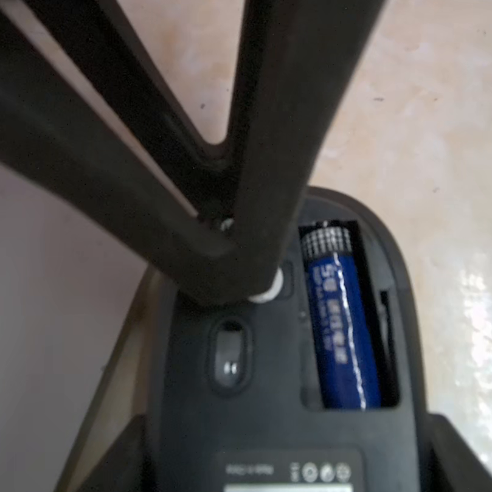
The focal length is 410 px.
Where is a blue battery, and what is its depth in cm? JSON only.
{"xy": [349, 384], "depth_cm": 7.9}
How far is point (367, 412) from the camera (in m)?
0.076
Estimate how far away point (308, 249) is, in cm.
9.4
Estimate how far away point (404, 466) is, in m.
0.072
